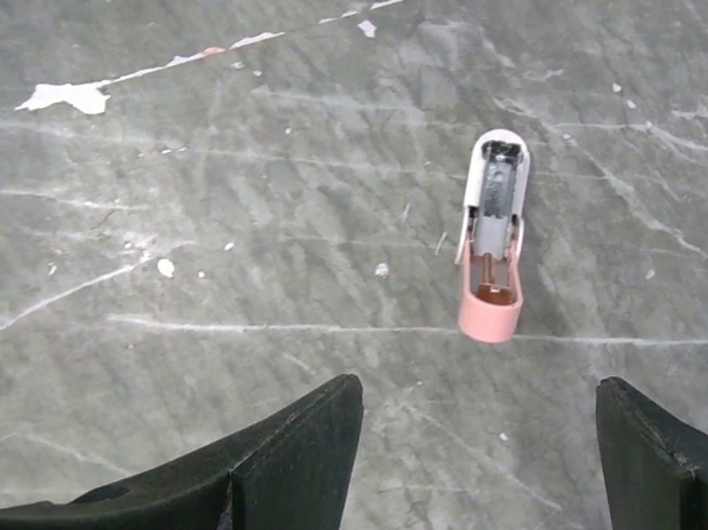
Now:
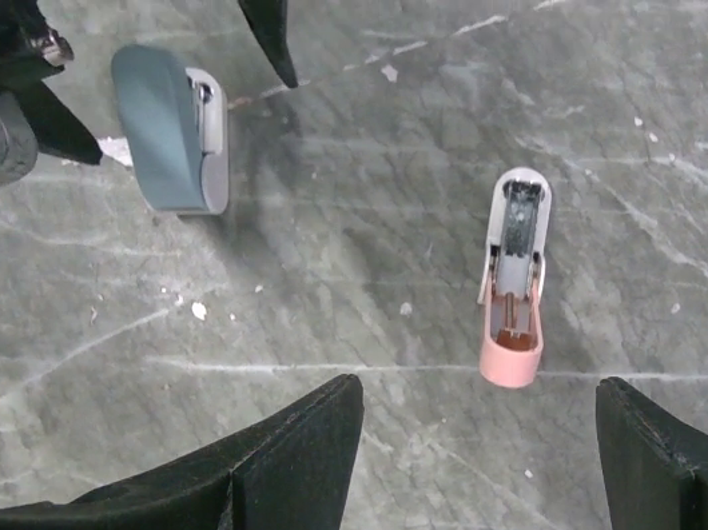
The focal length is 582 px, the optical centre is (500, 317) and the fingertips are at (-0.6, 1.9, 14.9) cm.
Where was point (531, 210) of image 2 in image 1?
[509, 172]
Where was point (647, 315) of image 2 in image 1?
[622, 281]
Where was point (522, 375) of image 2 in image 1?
[502, 330]
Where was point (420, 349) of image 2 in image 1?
[395, 310]
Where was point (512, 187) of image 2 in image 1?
[491, 148]
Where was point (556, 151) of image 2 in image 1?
[535, 115]
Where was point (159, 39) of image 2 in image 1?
out of view
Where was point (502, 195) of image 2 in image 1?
[481, 156]
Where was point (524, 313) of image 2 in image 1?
[502, 272]
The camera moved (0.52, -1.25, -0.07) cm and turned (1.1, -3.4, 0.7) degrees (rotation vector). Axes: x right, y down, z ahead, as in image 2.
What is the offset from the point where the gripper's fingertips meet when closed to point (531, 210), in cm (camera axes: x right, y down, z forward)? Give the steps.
Same point in image 1: (509, 172)
Lens distortion: small
Corrected for the turn = (509, 172) rotated by (-1.1, 3.4, -0.7) degrees = (542, 183)
Parallax in y = 183 - 210 = -27 px
Pixels from centre = 183 - 317 = -134 px
Depth = (focal length × move down - pixels from centre × move ahead) / parallax = (582 × (-1.25) - (-134) × (-0.07)) / (-27) = (-727.5 - 9.38) / (-27) = -736.88 / (-27) = 27.3 cm
Right of the camera = (x - centre x) × depth / focal length = (531 - 500) × 27.3 / 582 = 1.5 cm
Down from the camera = (y - centre y) × depth / focal length = (210 - 317) × 27.3 / 582 = -5.0 cm
From the fingertips = (right, down, depth) - fingertips = (1.5, -5.0, 27.3) - (-0.6, 1.9, 14.9) = (2.1, -6.9, 12.4) cm
Between the fingers? no
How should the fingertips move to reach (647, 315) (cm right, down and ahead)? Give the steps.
Same point in image 1: (622, 281)
Lens distortion: small
Corrected for the turn = (622, 281) rotated by (-1.1, 3.4, -0.7) degrees = (658, 290)
Parallax in y = 290 - 315 = -25 px
Pixels from centre = 290 - 317 = -27 px
Depth = (focal length × move down - pixels from centre × move ahead) / parallax = (582 × (-1.25) - (-27) × (-0.07)) / (-25) = (-727.5 - 1.89) / (-25) = -729.39 / (-25) = 29.2 cm
Right of the camera = (x - centre x) × depth / focal length = (647 - 500) × 29.2 / 582 = 7.4 cm
Down from the camera = (y - centre y) × depth / focal length = (315 - 317) × 29.2 / 582 = -0.1 cm
From the fingertips = (right, down, depth) - fingertips = (7.4, -0.1, 29.2) - (-0.6, 1.9, 14.9) = (8.0, -2.0, 14.3) cm
Between the fingers? no
